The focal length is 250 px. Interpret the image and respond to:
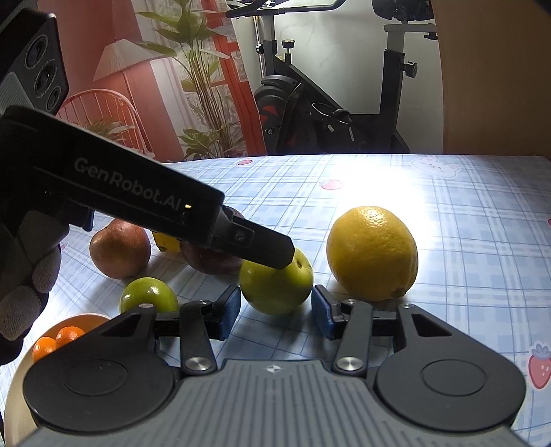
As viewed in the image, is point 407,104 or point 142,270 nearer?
point 142,270

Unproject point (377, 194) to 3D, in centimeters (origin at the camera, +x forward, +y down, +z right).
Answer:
(25.3, -3.3, 11.4)

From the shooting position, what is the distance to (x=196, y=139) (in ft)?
3.143

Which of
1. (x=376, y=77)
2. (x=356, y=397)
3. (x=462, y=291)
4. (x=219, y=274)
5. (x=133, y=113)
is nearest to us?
(x=356, y=397)

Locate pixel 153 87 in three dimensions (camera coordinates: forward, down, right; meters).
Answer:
(0.774, -0.504, -0.418)

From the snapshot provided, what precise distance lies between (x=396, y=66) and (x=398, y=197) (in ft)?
2.068

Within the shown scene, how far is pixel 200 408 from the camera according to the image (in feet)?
0.137

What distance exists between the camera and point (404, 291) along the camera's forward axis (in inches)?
4.90

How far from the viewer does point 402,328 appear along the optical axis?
0.227 ft

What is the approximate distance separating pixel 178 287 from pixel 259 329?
8.8 cm

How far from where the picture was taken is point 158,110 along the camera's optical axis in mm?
823

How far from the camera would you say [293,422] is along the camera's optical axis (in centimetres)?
3.9

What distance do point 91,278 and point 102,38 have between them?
85.7 cm

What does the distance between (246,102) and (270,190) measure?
876 millimetres

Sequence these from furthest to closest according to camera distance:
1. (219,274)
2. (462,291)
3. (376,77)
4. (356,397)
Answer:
(376,77) > (219,274) > (462,291) > (356,397)

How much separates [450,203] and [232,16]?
973 mm

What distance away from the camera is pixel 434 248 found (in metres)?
0.169

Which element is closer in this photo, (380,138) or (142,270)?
(142,270)

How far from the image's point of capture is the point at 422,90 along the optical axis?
2.684 feet

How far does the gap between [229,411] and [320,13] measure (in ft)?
4.426

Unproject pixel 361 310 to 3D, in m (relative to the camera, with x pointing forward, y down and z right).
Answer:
(0.086, 0.031, 0.033)

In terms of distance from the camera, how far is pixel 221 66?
2.933 ft

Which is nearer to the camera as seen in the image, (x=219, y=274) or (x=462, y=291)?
(x=462, y=291)
